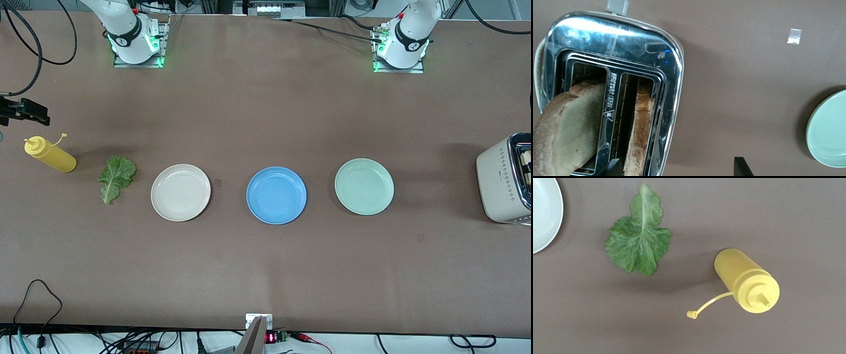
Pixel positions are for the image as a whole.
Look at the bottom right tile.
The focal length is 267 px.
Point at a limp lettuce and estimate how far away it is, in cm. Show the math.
Position in the image: (639, 235)
Endpoints: (620, 267), (662, 208)
Span in pixels = √((662 − 620)² + (267 − 208)²) = 72 px
Real span ≈ 14.0 cm
Depth = focal length × real span / span in pixels = 267 × 14.0 / 72 = 51.9 cm
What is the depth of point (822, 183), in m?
0.498
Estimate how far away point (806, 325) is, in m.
0.589
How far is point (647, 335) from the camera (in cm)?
58.8
